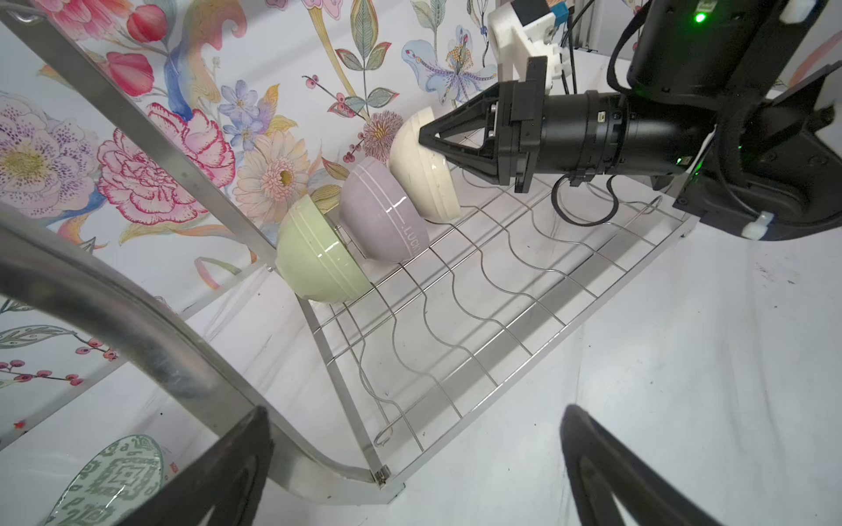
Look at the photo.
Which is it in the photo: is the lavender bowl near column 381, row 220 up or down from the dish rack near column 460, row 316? Up
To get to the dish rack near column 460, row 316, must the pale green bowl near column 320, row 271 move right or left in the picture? Right
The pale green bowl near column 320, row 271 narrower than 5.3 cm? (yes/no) No
